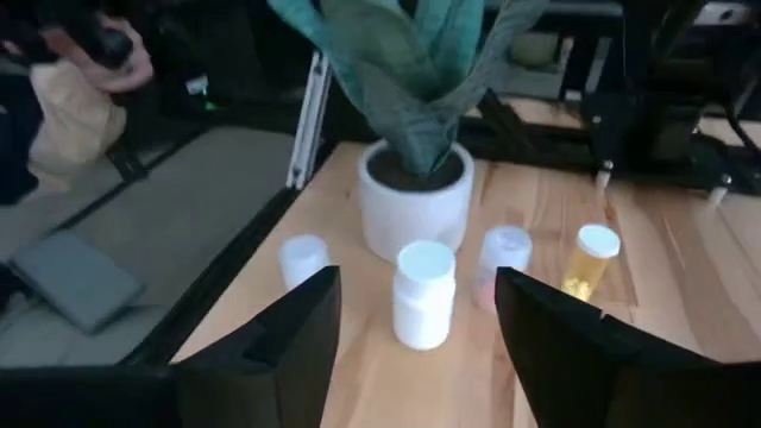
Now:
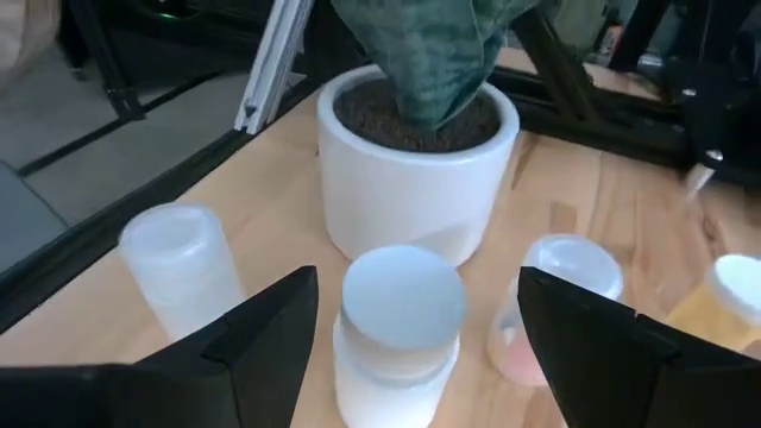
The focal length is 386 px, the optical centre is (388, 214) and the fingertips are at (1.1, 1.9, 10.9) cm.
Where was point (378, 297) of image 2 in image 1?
[417, 264]
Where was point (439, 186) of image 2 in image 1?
[434, 208]
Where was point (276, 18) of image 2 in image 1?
[306, 111]
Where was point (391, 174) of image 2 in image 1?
[405, 205]
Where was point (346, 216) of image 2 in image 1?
[381, 233]
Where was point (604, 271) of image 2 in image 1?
[524, 242]
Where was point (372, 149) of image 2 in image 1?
[393, 192]
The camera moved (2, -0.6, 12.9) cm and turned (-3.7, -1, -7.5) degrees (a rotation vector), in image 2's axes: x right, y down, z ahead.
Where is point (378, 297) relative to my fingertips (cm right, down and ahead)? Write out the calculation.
Match in image 1: (417, 264)
Lens distortion: small
With the camera's turn undone = (417, 264) rotated by (3.7, 1, 7.5) degrees = (418, 243)
Shift in y = 243 - 297 = -54 px
Pixels from centre = 243 - 214 = 29 px
Depth = (focal length * move down - pixels from centre * move ahead) / shift = (386 * (-0.6) - 29 * 12.9) / (-54) = (-231.6 - 374.1) / (-54) = -605.7 / (-54) = 11.2 cm
Right of the camera = (x - centre x) * depth / focal length = (378 - 388) * 11.2 / 386 = -0.3 cm
Down from the camera = (y - centre y) * depth / focal length = (297 - 214) * 11.2 / 386 = 2.4 cm
Offset = (right, down, depth) - fingertips = (-0.3, 2.4, 11.2) - (1.1, 1.9, 10.9) = (-1.4, 0.5, 0.3) cm
Would the fingertips close on that exact spot? yes
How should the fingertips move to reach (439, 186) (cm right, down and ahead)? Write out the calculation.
Match in image 1: (434, 208)
Lens distortion: small
With the camera's turn undone = (434, 208) rotated by (3.7, 1, 7.5) degrees = (443, 190)
Shift in x = 443 - 439 = 4 px, too small to triangulate
Estimated depth: about 15.6 cm
Right of the camera = (x - centre x) * depth / focal length = (439 - 388) * 15.6 / 386 = 2.1 cm
Down from the camera = (y - centre y) * depth / focal length = (186 - 214) * 15.6 / 386 = -1.1 cm
Offset = (right, down, depth) - fingertips = (2.1, -1.1, 15.6) - (1.1, 1.9, 10.9) = (1.0, -3.0, 4.7) cm
Would the fingertips close on that exact spot? no
